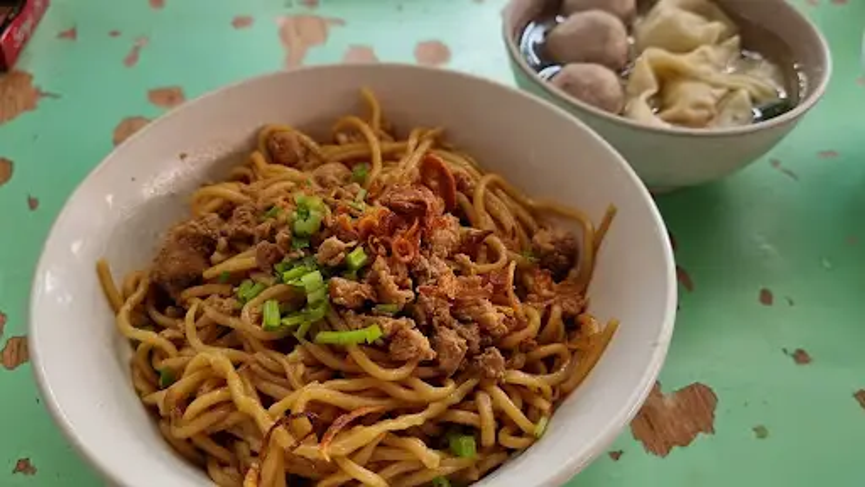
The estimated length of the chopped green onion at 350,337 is 20 millimeters.
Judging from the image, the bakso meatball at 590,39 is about 31 millimeters long.
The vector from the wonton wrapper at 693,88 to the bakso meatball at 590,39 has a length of 44 millimeters.
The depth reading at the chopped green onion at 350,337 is 424 millimeters.
